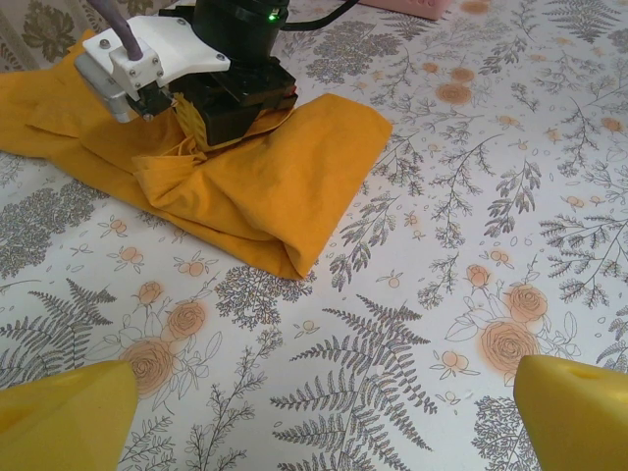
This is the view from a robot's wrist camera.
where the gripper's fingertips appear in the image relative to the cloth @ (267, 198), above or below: below
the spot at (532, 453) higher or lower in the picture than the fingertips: lower
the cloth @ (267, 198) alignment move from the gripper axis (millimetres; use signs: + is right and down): (-40, 29)
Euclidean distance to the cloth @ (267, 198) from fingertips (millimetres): 208
